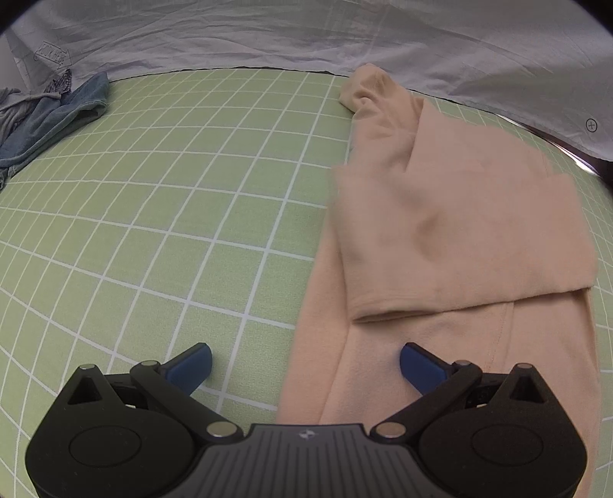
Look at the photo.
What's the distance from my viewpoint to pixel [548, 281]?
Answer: 16.7 centimeters
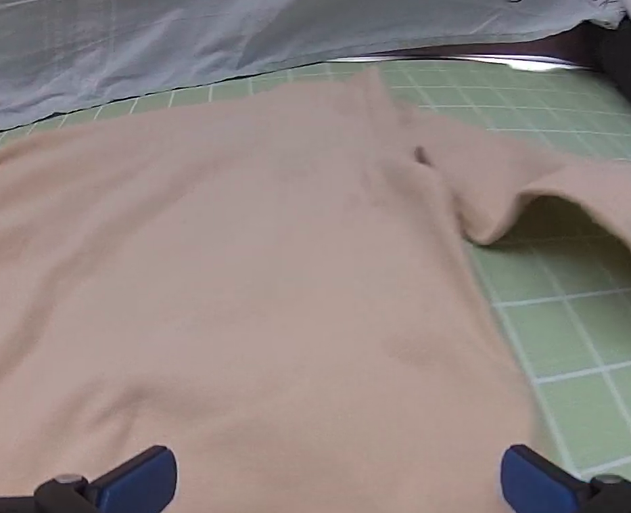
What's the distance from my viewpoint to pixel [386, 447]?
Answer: 17.7 centimeters
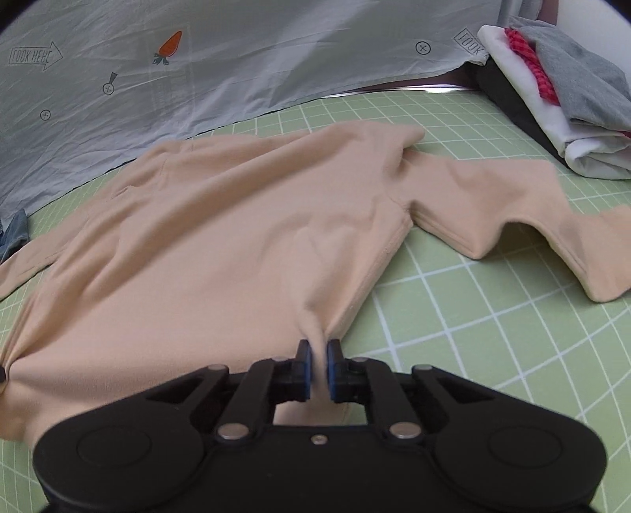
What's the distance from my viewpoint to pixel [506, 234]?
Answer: 21.9 centimeters
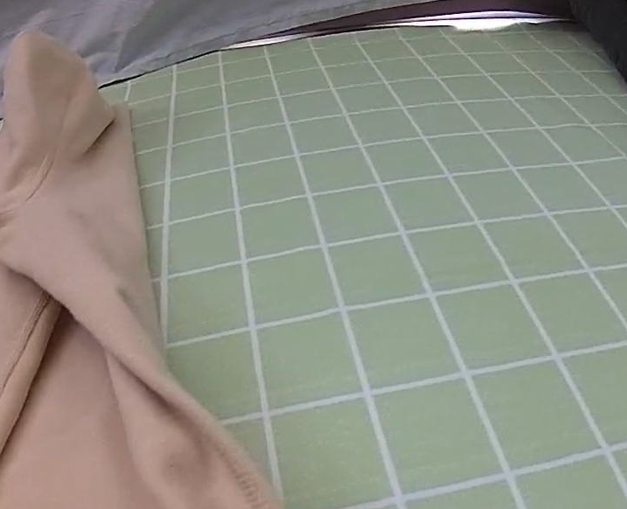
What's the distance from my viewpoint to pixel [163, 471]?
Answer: 18.9 centimeters
